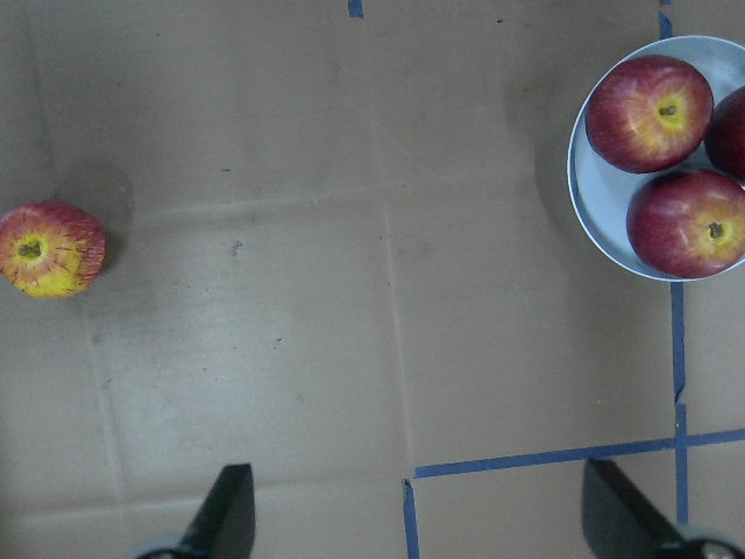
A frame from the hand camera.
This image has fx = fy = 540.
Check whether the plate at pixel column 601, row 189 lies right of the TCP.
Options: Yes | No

Yes

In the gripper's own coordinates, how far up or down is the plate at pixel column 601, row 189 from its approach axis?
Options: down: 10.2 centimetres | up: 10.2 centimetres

up: 10.2 centimetres

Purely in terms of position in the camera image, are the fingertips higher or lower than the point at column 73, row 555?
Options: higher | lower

higher

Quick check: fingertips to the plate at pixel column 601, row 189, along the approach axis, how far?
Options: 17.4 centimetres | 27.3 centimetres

27.3 centimetres

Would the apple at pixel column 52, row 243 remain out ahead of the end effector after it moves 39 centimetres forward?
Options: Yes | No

No

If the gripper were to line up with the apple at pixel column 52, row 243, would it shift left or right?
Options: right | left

left

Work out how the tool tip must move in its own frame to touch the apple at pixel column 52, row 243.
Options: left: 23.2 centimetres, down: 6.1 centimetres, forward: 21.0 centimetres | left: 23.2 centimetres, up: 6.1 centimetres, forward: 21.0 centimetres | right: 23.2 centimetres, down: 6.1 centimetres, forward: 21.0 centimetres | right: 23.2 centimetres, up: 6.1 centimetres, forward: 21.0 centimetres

left: 23.2 centimetres, up: 6.1 centimetres, forward: 21.0 centimetres

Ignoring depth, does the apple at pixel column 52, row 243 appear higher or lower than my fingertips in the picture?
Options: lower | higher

higher

